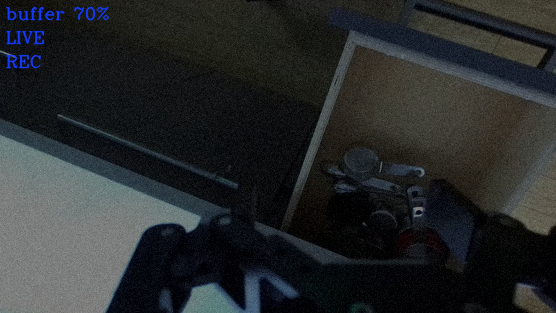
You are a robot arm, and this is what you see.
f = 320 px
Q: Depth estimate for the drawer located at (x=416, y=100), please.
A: Approximately 44.6 cm.
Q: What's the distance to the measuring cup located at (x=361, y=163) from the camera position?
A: The depth is 47.9 cm.
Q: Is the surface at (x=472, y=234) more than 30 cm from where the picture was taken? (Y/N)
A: N
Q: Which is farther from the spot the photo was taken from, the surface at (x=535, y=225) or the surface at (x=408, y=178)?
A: the surface at (x=535, y=225)
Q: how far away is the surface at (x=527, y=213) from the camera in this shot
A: About 112.4 cm.
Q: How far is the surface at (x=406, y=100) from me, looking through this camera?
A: It's roughly 44.9 cm from the lens.
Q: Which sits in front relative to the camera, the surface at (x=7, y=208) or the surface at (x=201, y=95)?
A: The nearer one is the surface at (x=7, y=208).
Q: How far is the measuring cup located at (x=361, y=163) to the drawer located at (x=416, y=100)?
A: That's roughly 11.7 cm.
